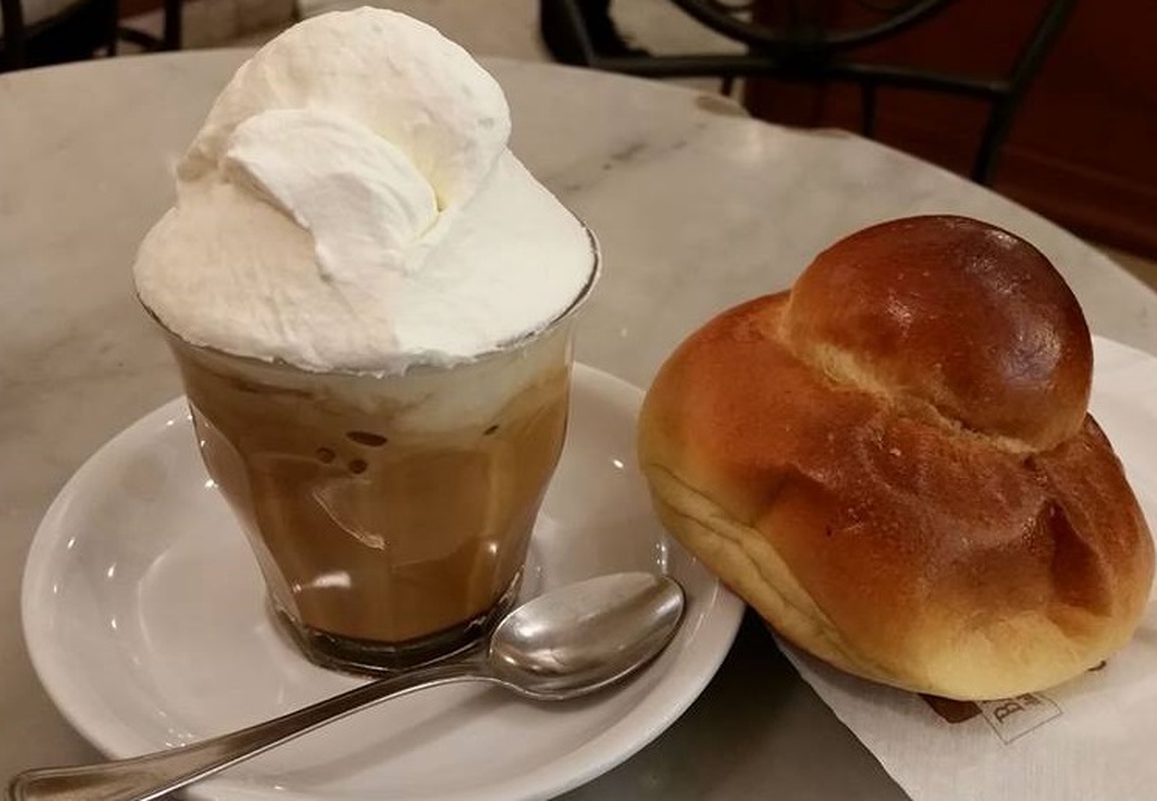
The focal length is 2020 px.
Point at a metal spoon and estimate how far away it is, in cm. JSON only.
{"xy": [515, 662], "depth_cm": 38.5}
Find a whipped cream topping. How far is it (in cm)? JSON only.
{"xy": [359, 210], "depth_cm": 34.3}
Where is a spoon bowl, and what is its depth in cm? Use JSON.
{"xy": [585, 635], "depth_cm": 38.9}
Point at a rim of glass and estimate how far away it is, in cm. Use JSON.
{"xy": [416, 367], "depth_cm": 34.1}
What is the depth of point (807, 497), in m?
0.370
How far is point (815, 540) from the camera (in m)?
0.369
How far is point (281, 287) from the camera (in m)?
0.341
